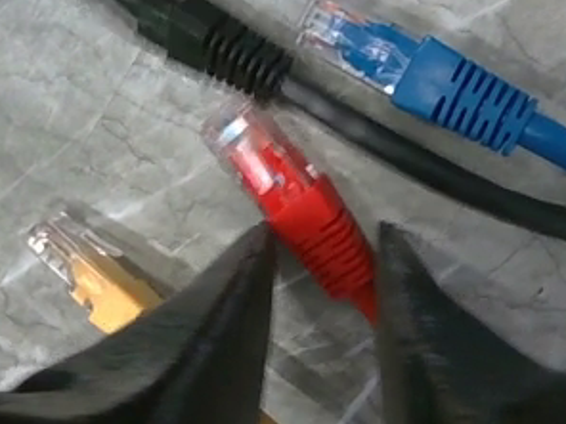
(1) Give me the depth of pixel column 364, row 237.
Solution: approx. 5.8 inches
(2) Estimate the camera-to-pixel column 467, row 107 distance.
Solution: approx. 4.9 inches
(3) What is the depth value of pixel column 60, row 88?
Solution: approx. 6.2 inches
